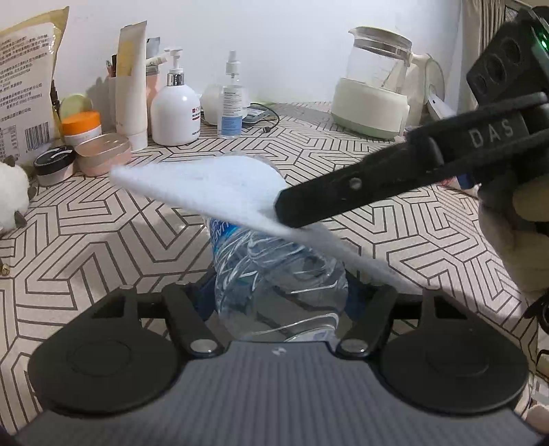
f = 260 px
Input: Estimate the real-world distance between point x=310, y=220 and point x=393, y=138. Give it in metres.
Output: Close to 0.500 metres.
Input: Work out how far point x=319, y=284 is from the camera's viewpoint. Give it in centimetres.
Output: Somewhere near 11.1 centimetres.
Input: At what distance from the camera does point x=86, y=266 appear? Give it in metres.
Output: Point x=86, y=266 sits about 0.147 metres away.
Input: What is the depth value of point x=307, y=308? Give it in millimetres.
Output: Its depth is about 110 millimetres.
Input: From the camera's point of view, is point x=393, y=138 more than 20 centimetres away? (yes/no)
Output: Yes.
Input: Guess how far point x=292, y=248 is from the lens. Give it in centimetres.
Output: The depth is 11.3 centimetres.
